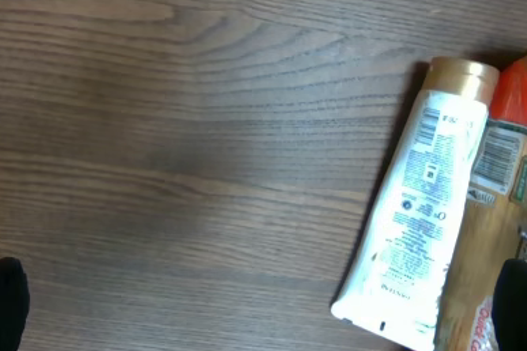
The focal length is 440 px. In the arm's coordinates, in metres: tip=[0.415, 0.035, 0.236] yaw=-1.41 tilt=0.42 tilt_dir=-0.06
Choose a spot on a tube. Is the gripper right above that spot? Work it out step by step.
Tube: pixel (386, 301)
Where the gripper would land: (222, 159)
Error right in the image ≈ 0.122 m
Error up in the image ≈ -0.104 m
Image right, in the arm's axes = (cos(yaw), sin(yaw)) = (cos(-1.41), sin(-1.41)) = (0.160, -0.987)
Image up, in the arm's axes = (-sin(yaw), cos(yaw)) = (0.987, 0.160)
Move = error right × image right + error up × image up = 0.122 × (0.160, -0.987) + (-0.104) × (0.987, 0.160) = (-0.083, -0.137) m
Goal = tip + move = (0.415, 0.035) + (-0.083, -0.137) = (0.332, -0.102) m
Length of the move = √((-0.083)² + (-0.137)²) = 0.160 m
Lined up (within 0.02 m)? 0.160 ≥ 0.02, so no
